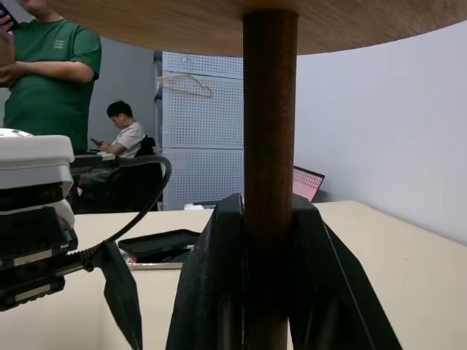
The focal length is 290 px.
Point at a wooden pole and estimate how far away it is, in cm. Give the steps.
Location: (270, 30)
Edges: (245, 180), (292, 180)
Apparent span = 292 - 245 = 47 px
True span ≈ 1.1 cm
Depth = focal length × true span / apparent span = 290 × 1.1 / 47 = 6.8 cm
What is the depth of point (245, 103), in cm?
7.1
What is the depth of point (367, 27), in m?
0.080
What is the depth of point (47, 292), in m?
0.177
